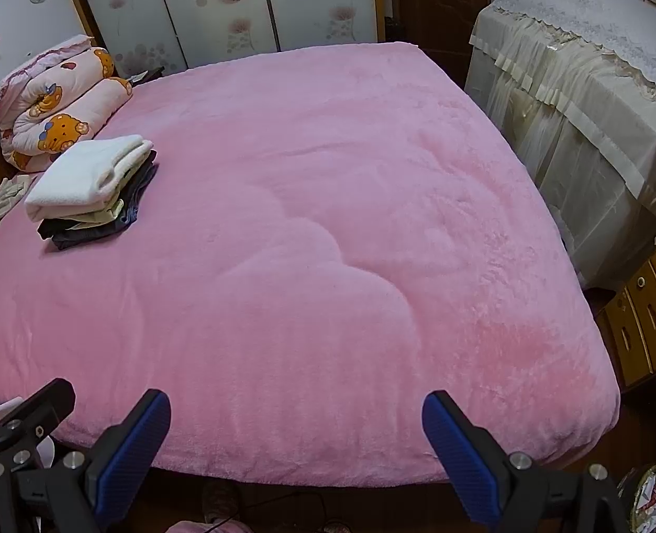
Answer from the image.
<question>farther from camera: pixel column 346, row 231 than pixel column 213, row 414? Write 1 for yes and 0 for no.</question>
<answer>1</answer>
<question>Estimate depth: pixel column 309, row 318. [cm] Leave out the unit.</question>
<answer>47.7</answer>
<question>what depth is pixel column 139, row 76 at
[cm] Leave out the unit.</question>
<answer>173.1</answer>
